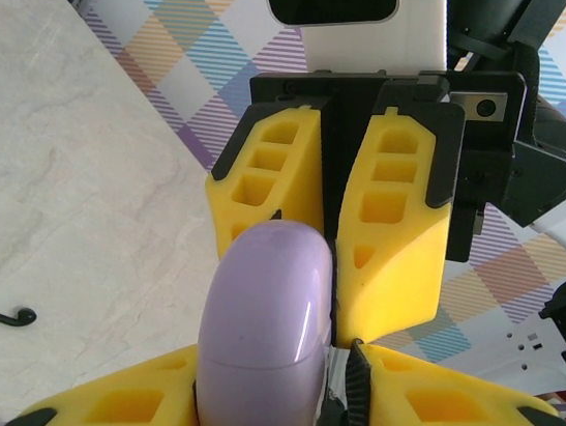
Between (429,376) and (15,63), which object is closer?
(429,376)

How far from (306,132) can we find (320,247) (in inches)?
2.05

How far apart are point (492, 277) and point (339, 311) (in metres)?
0.733

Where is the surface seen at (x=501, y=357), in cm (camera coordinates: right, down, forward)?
(21.8, 14.4, 40.3)

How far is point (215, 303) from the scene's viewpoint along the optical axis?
2.75 inches

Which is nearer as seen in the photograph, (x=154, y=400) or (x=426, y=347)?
(x=154, y=400)

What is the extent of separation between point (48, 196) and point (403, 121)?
436 mm

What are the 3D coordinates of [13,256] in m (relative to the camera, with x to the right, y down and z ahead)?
(-0.253, 0.041, 0.378)

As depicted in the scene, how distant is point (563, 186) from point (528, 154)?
31mm

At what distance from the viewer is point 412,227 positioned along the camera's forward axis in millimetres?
92

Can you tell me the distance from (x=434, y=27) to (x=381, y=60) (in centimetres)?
2.1

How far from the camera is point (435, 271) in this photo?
98 millimetres

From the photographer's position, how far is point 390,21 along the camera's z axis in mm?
134

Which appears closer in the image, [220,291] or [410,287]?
[220,291]

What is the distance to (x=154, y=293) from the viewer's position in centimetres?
48.1

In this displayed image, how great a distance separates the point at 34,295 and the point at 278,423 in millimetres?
385

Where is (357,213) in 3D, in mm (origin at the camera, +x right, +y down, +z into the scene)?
(18, 0, 97)

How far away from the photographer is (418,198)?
0.097 metres

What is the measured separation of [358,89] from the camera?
5.48 inches

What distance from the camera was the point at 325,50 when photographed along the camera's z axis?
0.150 m

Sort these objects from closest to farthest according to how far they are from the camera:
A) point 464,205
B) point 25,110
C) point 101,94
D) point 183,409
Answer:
point 183,409
point 464,205
point 25,110
point 101,94

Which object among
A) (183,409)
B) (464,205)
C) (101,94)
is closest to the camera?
(183,409)

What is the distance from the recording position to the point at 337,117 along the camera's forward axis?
146 mm
